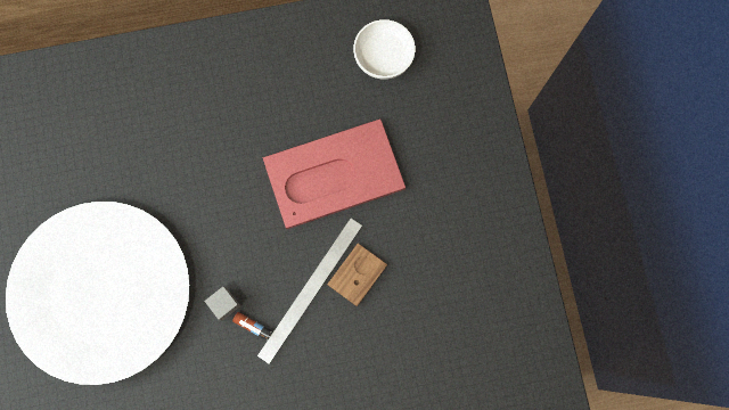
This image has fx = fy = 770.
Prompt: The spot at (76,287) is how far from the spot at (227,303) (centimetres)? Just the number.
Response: 20.1

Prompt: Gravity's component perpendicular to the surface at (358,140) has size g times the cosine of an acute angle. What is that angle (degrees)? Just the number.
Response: 0

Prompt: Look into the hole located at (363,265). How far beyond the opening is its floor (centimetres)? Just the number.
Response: 0.3

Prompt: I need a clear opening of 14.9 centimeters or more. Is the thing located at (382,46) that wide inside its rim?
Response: no

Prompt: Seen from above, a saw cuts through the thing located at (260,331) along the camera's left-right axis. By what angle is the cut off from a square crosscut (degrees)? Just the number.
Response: 63

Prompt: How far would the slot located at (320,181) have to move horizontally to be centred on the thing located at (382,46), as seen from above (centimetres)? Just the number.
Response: 20.0

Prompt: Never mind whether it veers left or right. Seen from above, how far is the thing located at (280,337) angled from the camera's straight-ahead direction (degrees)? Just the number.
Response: 32

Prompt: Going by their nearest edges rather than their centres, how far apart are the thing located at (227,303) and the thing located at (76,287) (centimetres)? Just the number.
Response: 2.2

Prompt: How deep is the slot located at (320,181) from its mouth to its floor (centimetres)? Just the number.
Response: 0.8

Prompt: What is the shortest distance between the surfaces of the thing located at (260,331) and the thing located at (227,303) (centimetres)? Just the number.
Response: 0.5

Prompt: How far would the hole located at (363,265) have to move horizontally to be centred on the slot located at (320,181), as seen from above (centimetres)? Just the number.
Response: 12.5

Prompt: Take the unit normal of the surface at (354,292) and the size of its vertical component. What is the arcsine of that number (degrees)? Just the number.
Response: 90

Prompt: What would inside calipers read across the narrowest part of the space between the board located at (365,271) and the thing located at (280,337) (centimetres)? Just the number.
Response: 0.5

